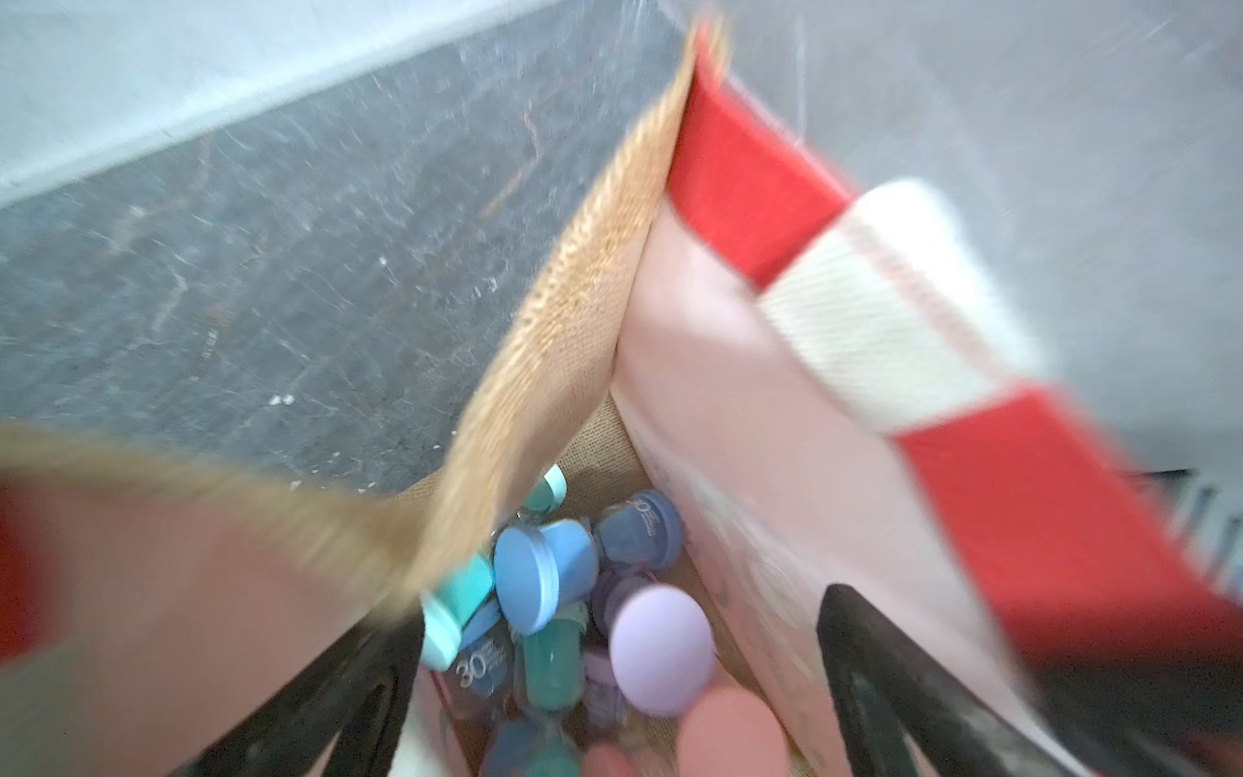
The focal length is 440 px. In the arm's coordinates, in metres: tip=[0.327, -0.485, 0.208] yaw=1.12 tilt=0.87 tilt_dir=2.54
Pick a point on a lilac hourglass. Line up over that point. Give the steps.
Lilac hourglass: pixel (662, 649)
Going straight down, the gripper lands at: (577, 589)
Offset right in the image ≈ 0.033 m
Offset up in the image ≈ -0.020 m
Image right, in the arm's axes = (cos(yaw), sin(yaw)) = (cos(1.12), sin(1.12)) = (0.436, 0.900)
Image up, in the arm's axes = (-sin(yaw), cos(yaw)) = (-0.900, 0.436)
Move = offset right × image right + offset up × image up = 0.033 × (0.436, 0.900) + (-0.020) × (-0.900, 0.436) = (0.032, 0.021) m
New position = tip + move = (0.327, -0.485) + (0.032, 0.021) = (0.359, -0.464) m
Length of the move = √(0.032² + 0.021²) = 0.038 m
Already lined up (within 0.02 m)? 0.038 ≥ 0.02, so no
